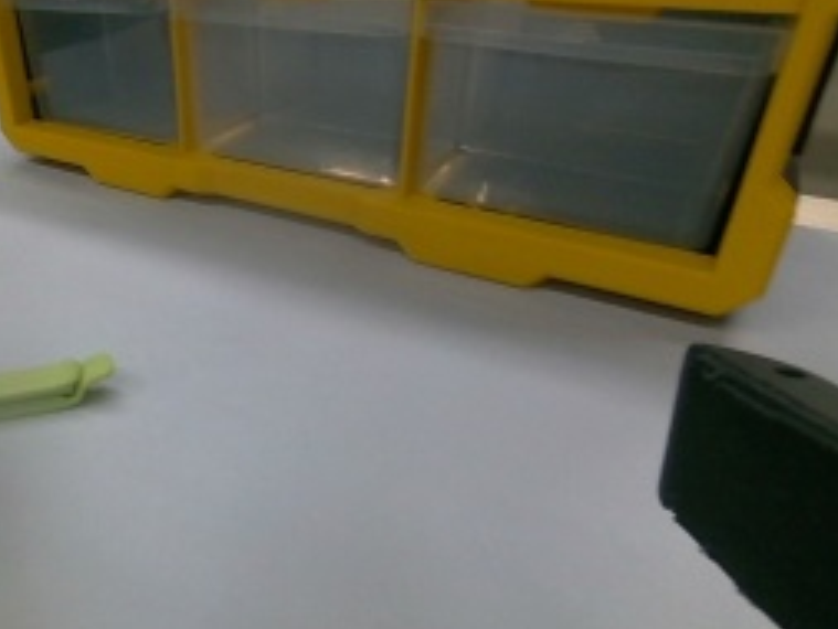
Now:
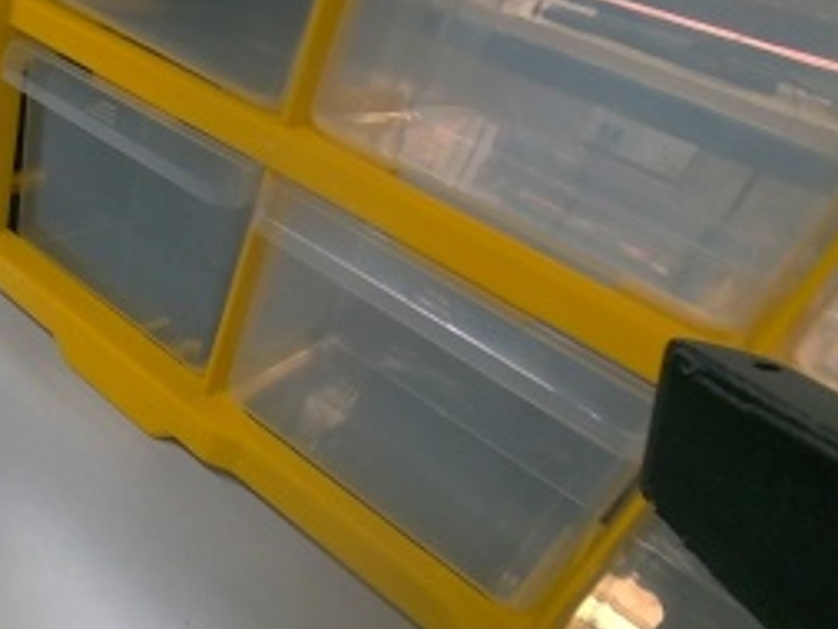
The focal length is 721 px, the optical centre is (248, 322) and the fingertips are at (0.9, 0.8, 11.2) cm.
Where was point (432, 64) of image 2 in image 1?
out of view
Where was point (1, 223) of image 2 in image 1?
[30, 116]
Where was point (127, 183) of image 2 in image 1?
[99, 46]
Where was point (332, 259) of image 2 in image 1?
[241, 21]
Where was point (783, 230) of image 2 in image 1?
out of view
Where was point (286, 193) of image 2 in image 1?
out of view
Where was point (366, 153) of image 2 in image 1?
out of view
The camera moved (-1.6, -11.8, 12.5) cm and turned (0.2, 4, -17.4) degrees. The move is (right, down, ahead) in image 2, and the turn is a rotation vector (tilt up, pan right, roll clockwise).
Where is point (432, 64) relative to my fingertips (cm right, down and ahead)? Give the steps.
Same point in image 1: out of view, so can't triangulate
Estimated depth: about 17.1 cm
Right of the camera = (x - centre x) * depth / focal length = (432 - 248) * 17.1 / 721 = 4.4 cm
Down from the camera = (y - centre y) * depth / focal length = (64 - 322) * 17.1 / 721 = -6.1 cm
Offset = (right, down, depth) - fingertips = (4.4, -6.1, 17.1) - (0.9, 0.8, 11.2) = (3.5, -6.9, 5.9) cm
Is that point where the fingertips would close? no
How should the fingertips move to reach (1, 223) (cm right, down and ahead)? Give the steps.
Same point in image 1: (30, 116)
Lens distortion: small
Without the rotation = (30, 116) rotated by (-0.2, -4, 17.4) degrees = (48, 50)
Disparity in y = 50 - 223 = -173 px
Pixels from centre = 50 - 322 = -272 px
Depth = (focal length * move down - pixels from centre * move ahead) / disparity = (721 * (-11.8) - (-272) * 12.5) / (-173) = (-8507.8 - (-3400)) / (-173) = -5107.8 / (-173) = 29.5 cm
Right of the camera = (x - centre x) * depth / focal length = (1 - 248) * 29.5 / 721 = -10.1 cm
Down from the camera = (y - centre y) * depth / focal length = (223 - 322) * 29.5 / 721 = -4.1 cm
Offset = (right, down, depth) - fingertips = (-10.1, -4.1, 29.5) - (0.9, 0.8, 11.2) = (-11.0, -4.9, 18.3) cm
Is that point where the fingertips would close? no
